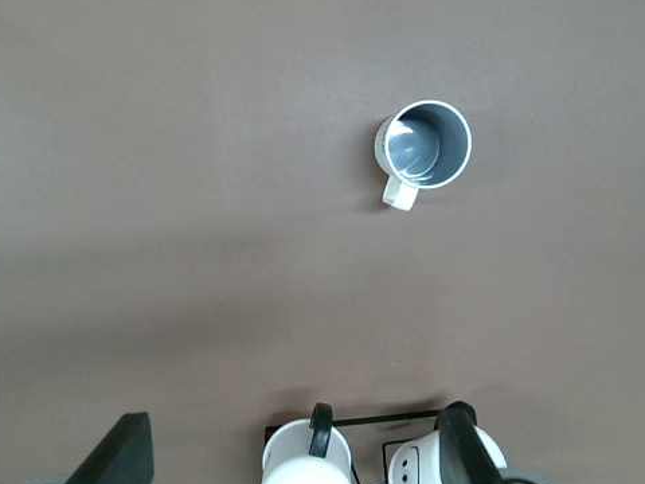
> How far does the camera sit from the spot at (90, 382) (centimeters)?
About 60.8 centimeters
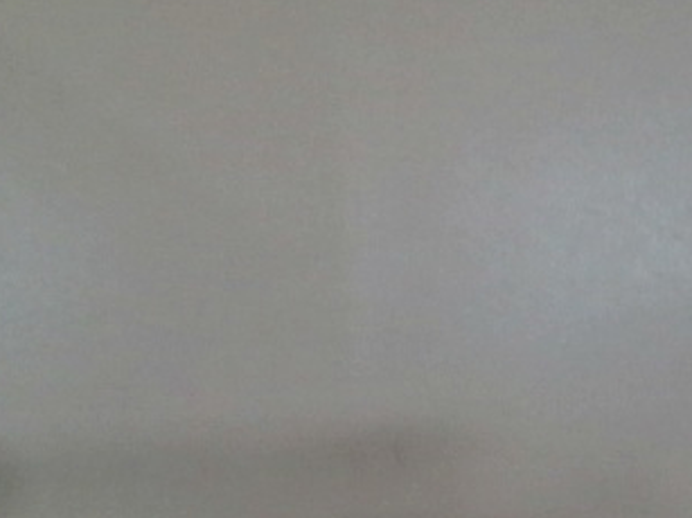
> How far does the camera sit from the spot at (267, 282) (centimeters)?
About 61.6 centimeters
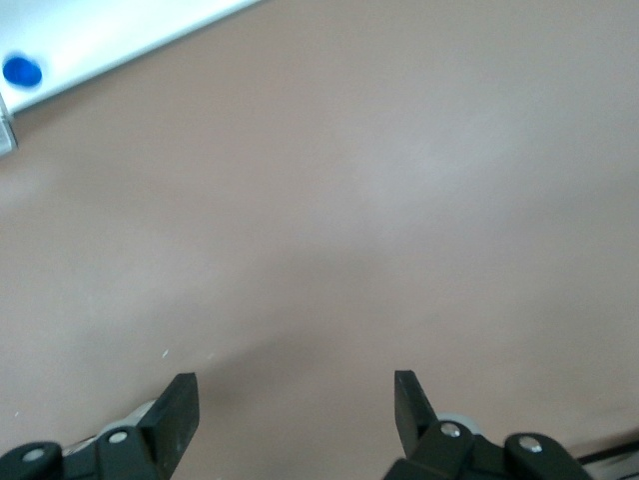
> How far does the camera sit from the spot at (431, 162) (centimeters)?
About 46.7 centimeters
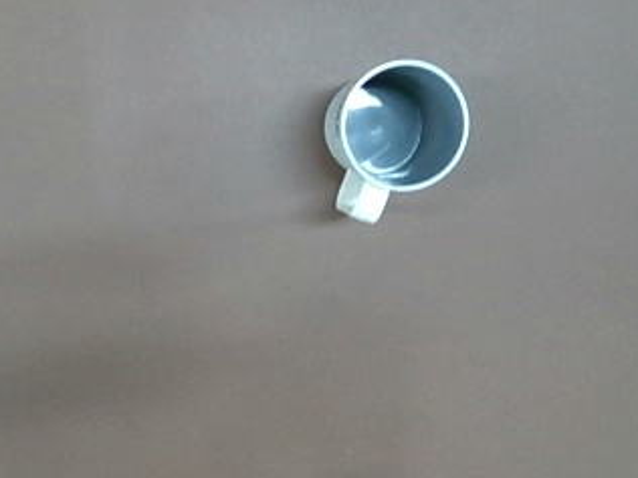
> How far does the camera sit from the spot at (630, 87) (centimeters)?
About 62.0 centimeters
